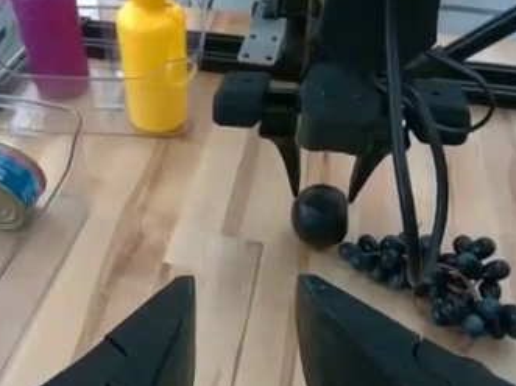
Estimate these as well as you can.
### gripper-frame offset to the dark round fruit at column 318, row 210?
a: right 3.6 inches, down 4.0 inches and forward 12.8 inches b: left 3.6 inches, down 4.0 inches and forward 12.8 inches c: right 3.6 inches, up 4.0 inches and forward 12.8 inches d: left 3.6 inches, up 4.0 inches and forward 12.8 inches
a: right 3.6 inches, down 4.0 inches and forward 12.8 inches

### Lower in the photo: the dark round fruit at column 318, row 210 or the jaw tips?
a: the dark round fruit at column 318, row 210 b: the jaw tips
b: the jaw tips

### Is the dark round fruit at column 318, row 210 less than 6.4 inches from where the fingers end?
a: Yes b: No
b: No

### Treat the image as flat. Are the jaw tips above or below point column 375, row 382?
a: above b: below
a: above

